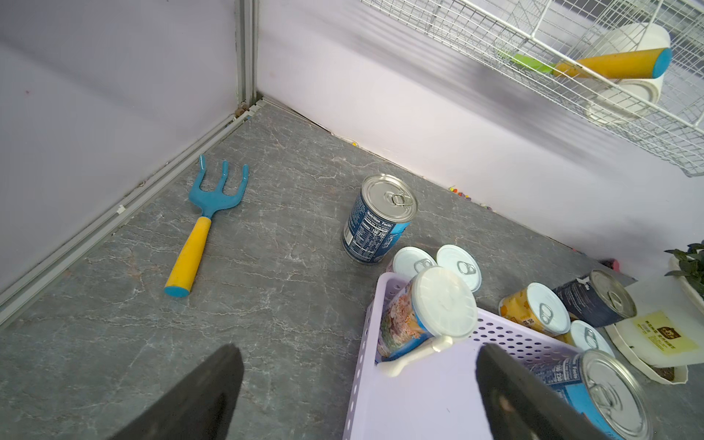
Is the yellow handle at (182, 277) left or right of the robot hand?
left
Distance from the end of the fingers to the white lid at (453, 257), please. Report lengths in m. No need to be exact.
approx. 0.33 m
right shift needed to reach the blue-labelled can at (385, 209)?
yes
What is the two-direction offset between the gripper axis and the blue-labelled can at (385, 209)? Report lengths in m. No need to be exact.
0.04 m to the right and 0.05 m down
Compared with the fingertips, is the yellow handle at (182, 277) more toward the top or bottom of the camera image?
top
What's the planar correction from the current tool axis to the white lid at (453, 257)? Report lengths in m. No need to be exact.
0.15 m to the right and 0.14 m down
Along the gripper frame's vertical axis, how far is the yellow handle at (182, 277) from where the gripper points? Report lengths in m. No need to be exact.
0.10 m down
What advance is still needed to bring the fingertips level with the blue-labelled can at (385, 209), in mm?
approx. 236 mm
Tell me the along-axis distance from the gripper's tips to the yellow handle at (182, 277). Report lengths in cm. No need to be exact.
approx. 16 cm
